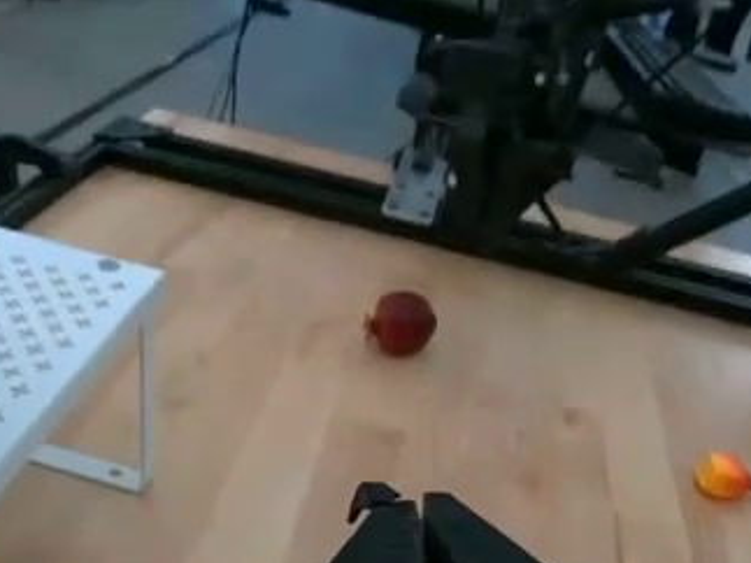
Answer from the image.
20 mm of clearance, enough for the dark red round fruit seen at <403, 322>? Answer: no
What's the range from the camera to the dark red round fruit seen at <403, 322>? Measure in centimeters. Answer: 55.1 cm
